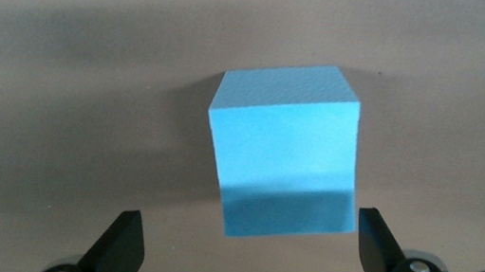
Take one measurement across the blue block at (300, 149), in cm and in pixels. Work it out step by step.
True span ≈ 5.5 cm
Edges: (216, 153), (356, 148)
Span in pixels = sqrt((356 - 216)^2 + (153 - 148)^2) = 140 px
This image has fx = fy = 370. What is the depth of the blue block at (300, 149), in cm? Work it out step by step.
Depth = focal length * true span / span in pixels = 370 * 5.5 / 140 = 14.5 cm
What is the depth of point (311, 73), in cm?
18.4
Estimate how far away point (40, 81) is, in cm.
20.2
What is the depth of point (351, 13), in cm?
19.2
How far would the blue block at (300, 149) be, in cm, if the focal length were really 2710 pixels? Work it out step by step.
Depth = focal length * true span / span in pixels = 2710 * 5.5 / 140 = 106.5 cm
